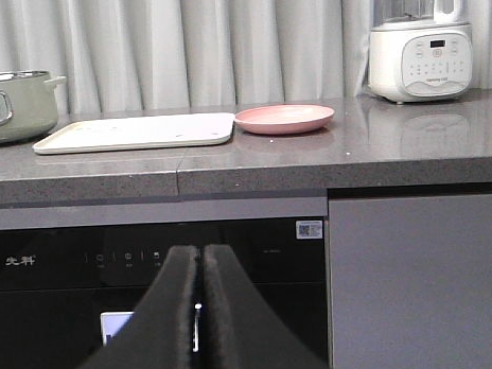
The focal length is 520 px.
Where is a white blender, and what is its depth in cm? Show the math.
Location: (419, 21)
Endpoints: (372, 16), (468, 16)
Size in pixels = 468 - 372 = 96 px
Real size ≈ 21.7 cm
Depth = focal length × real size / size in pixels = 520 × 21.7 / 96 = 117.5 cm
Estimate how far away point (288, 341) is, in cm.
7.9
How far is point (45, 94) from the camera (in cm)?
113.4
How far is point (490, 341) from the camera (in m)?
0.845
